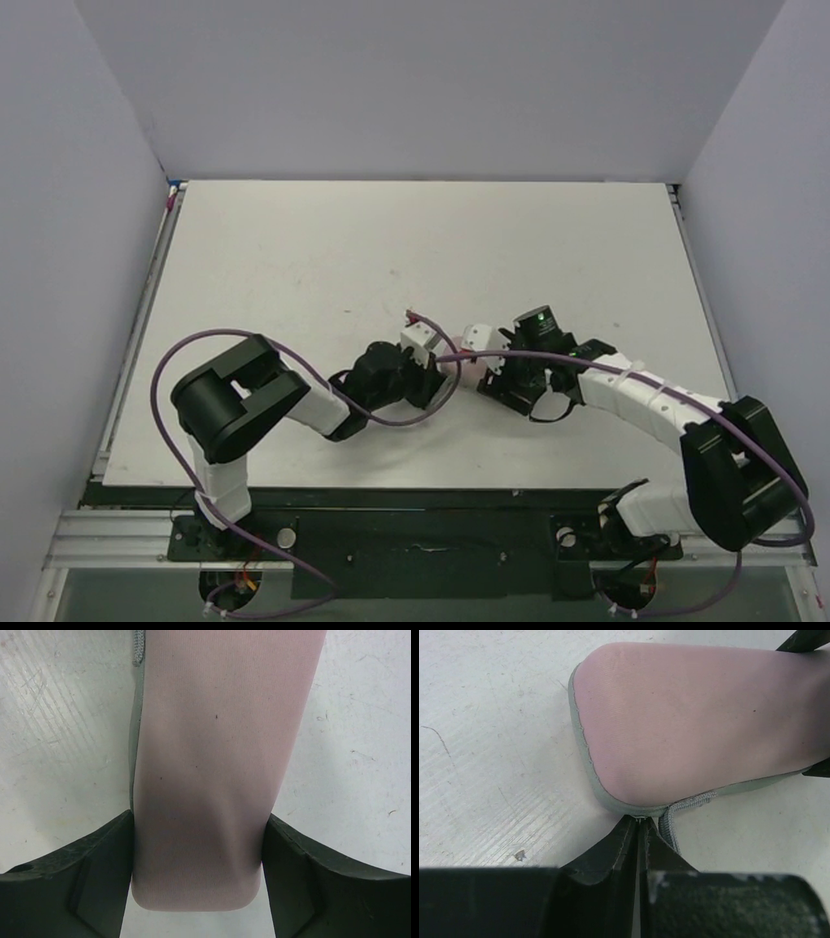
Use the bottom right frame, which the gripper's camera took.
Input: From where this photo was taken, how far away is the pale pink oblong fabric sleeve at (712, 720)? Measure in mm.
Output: About 119 mm.
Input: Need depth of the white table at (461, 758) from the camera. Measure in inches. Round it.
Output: About 6 in.
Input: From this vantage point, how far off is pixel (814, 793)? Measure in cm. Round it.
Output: About 19 cm.
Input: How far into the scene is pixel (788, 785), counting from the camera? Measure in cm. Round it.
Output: About 18 cm.
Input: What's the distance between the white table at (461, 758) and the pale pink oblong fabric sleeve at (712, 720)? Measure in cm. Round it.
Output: About 12 cm.
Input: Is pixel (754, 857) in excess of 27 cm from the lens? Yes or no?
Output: No.
